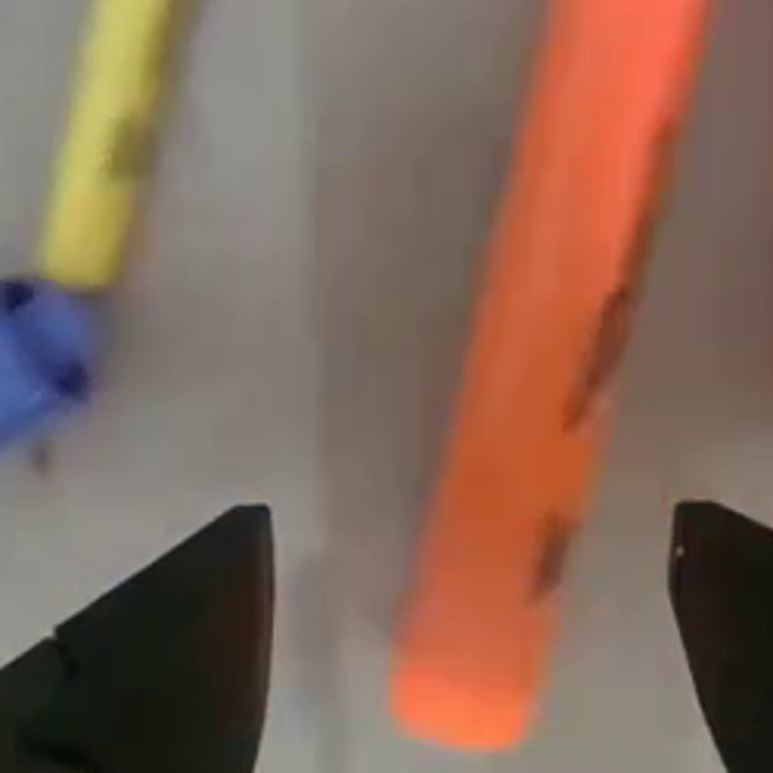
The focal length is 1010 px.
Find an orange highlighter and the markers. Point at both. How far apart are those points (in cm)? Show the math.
Orange highlighter: pixel (578, 327), depth ≈ 11.6 cm
Markers: pixel (594, 262), depth ≈ 11.5 cm
Difference across the image ≈ 0.8 cm
Depth difference = 11.6 - 11.5 = 0.1 cm
Straight-line distance = √(difference across the image² + depth difference²) = √(0.8² + 0.1²) = 0.8 cm
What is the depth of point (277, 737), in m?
0.147
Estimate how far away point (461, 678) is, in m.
0.125
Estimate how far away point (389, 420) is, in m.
0.136
